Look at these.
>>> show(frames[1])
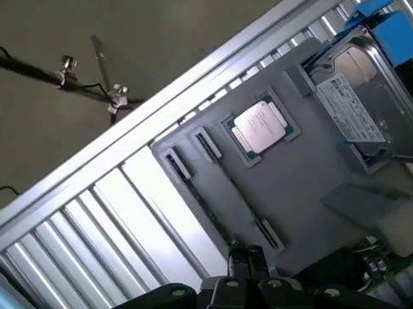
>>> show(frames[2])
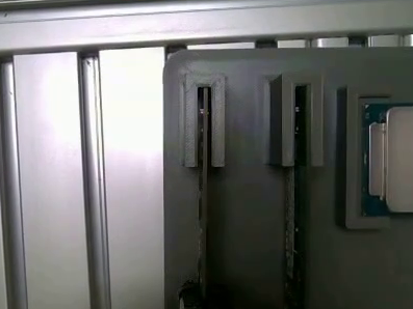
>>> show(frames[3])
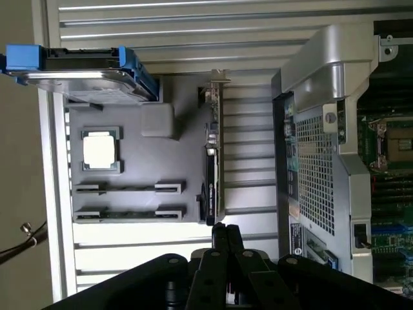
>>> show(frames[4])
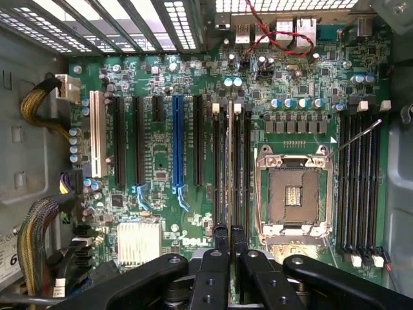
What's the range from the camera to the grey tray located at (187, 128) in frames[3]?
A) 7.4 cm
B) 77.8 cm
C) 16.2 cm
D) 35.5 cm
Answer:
D
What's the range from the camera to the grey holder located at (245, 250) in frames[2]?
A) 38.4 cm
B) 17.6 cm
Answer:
B
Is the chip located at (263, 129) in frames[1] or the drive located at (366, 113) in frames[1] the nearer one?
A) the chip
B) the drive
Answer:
B
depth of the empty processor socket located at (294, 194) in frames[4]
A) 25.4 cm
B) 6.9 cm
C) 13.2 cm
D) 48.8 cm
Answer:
A
